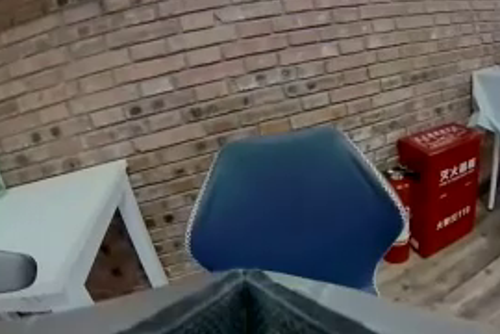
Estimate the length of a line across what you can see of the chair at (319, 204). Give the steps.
Real span ~ 43.4 cm
Opposite edges: (200, 191), (406, 215)
Span in the image = sqrt((406 - 200)**2 + (215 - 191)**2) = 207 px
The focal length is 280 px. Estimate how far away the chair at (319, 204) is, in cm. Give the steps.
Depth = focal length * real span / span in the image = 280 * 43.4 / 207 = 58.7 cm
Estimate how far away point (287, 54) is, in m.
0.95
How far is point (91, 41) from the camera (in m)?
0.81
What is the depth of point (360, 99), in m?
1.05
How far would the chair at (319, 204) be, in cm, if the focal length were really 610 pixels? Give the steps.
Depth = focal length * real span / span in the image = 610 * 43.4 / 207 = 127.9 cm
